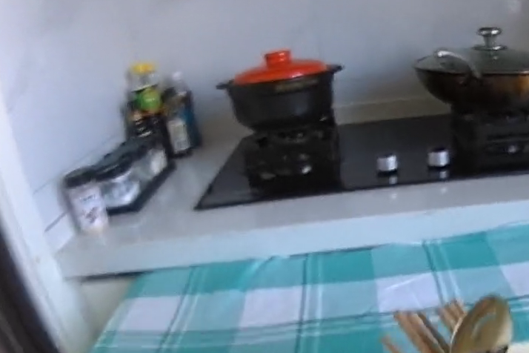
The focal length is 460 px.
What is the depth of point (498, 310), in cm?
25.3
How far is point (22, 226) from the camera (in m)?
0.607
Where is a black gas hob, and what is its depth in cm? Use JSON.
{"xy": [405, 165], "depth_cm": 78.9}
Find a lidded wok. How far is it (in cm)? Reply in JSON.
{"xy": [491, 72], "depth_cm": 70.7}
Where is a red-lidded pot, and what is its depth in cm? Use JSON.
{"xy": [283, 92], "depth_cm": 79.6}
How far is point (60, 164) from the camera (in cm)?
72.5
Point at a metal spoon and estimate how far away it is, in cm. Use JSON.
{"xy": [479, 335], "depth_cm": 25.7}
